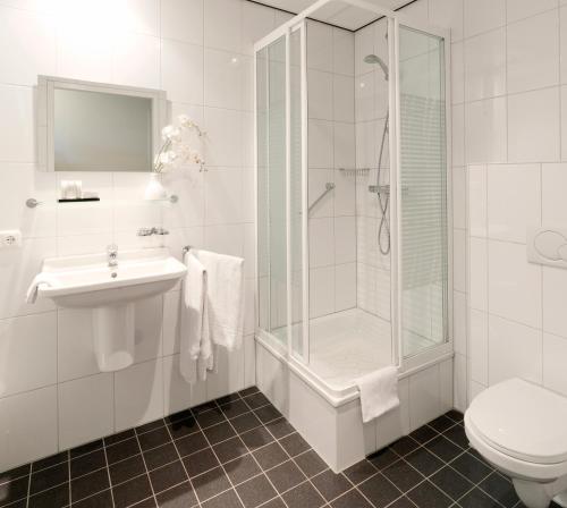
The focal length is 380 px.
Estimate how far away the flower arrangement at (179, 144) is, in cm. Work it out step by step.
Edge pixels: (179, 115), (179, 167)
Actual span ≈ 28.4 cm
Span in pixels = 167 − 115 = 52 px
Depth = focal length × actual span ÷ span in pixels = 380 × 28.4 ÷ 52 = 207.5 cm
